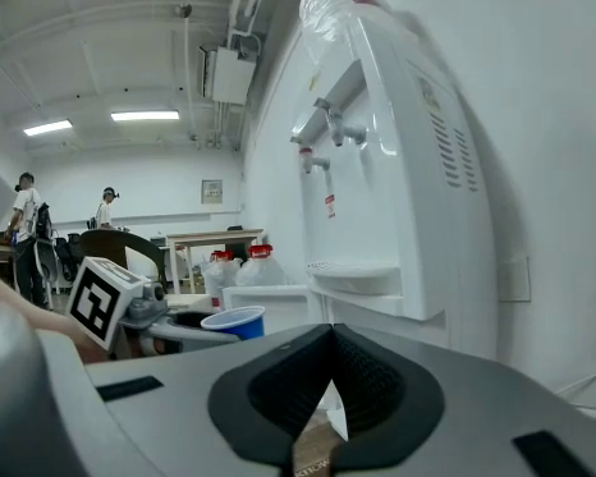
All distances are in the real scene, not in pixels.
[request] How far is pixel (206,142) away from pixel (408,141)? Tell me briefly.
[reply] Around 506.8 cm, point to point.
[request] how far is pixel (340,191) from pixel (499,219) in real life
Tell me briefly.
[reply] About 32.2 cm.
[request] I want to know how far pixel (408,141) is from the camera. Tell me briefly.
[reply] Somewhere near 17.5 cm.
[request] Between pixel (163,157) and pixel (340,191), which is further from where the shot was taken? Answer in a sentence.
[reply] It's pixel (163,157).
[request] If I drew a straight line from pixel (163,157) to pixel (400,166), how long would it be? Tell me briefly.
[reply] Roughly 519.9 cm in a straight line.
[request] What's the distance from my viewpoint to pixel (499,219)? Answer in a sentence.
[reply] The depth is 24.6 cm.
